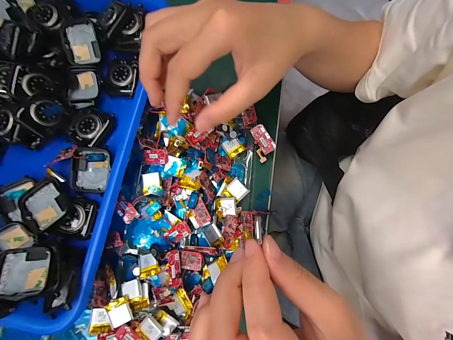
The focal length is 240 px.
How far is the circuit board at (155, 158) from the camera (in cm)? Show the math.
Edge pixels: (143, 157), (168, 157)
Physical size ≈ 2.4 cm
Apparent size = 168 - 143 = 25 px
Distance from the camera = focal length * physical size / apparent size = 240 * 2.4 / 25 = 23.0 cm
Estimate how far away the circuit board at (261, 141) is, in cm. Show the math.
Edge pixels: (254, 126), (266, 160)
Physical size ≈ 3.6 cm
Apparent size = sqrt((266 - 254)^2 + (160 - 126)^2) = 36 px
Distance from the camera = focal length * physical size / apparent size = 240 * 3.6 / 36 = 24.0 cm
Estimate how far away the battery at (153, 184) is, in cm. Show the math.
Edge pixels: (154, 172), (154, 195)
Physical size ≈ 2.3 cm
Apparent size = 195 - 172 = 23 px
Distance from the camera = focal length * physical size / apparent size = 240 * 2.3 / 23 = 24.0 cm
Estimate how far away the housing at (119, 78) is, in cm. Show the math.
Edge pixels: (121, 59), (121, 97)
Physical size ≈ 3.9 cm
Apparent size = 97 - 59 = 38 px
Distance from the camera = focal length * physical size / apparent size = 240 * 3.9 / 38 = 24.6 cm
